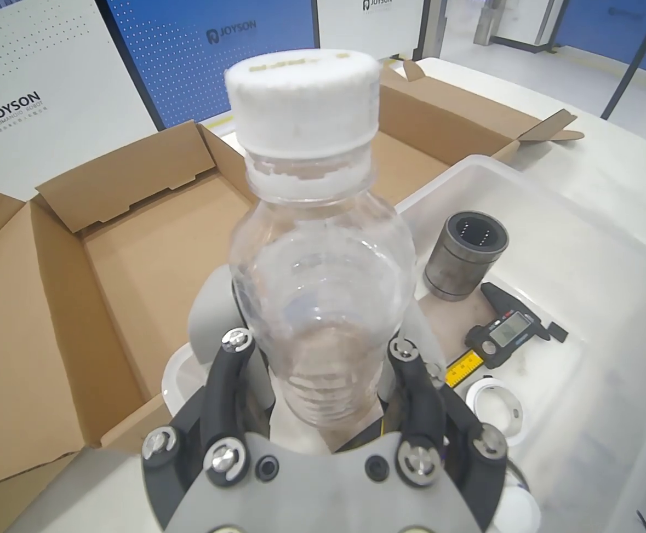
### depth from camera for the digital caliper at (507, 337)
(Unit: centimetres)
roughly 21.5cm

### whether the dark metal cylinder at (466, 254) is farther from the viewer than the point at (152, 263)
no

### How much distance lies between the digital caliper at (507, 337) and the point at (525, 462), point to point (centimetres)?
roughly 9.4cm

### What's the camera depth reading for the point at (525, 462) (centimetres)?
roughly 17.2cm

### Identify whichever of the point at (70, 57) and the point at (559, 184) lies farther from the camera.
the point at (70, 57)

